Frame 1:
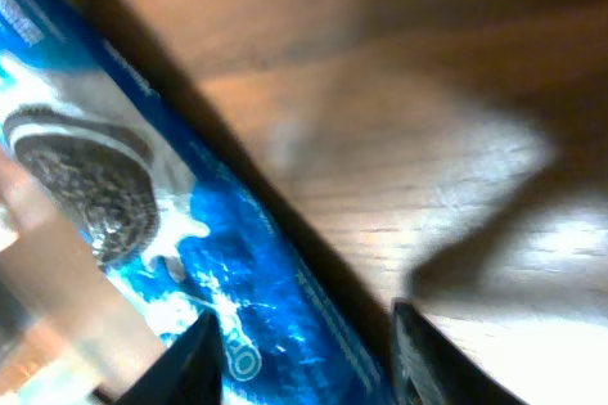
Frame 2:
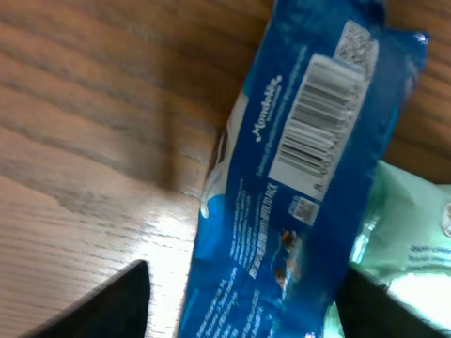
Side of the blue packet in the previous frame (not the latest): left.
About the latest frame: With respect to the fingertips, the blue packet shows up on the right side of the frame.
